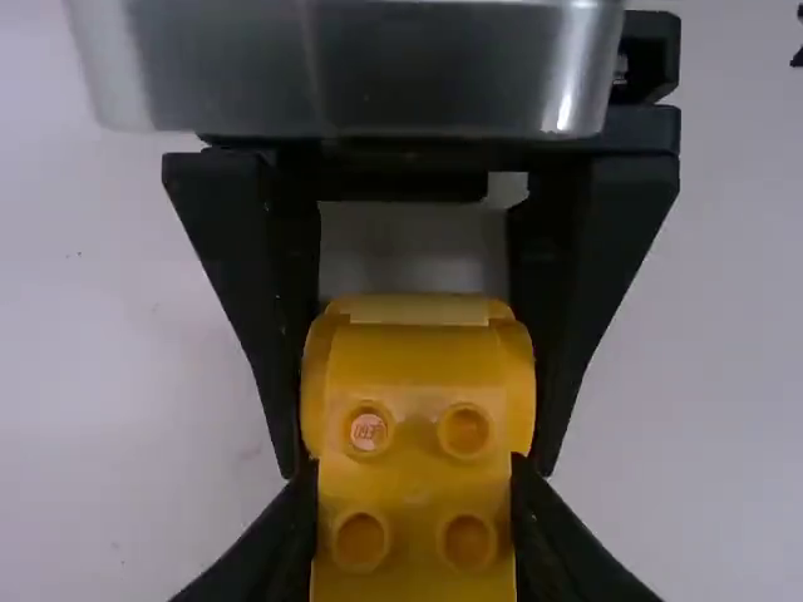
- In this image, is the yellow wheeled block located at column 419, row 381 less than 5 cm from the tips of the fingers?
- Yep.
